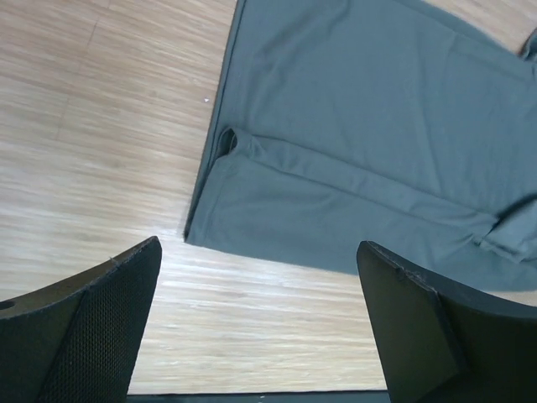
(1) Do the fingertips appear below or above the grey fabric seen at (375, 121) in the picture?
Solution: below
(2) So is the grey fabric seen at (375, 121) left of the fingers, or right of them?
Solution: right
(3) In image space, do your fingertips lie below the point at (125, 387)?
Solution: no
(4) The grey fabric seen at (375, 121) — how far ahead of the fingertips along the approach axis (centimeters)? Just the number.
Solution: 22.3
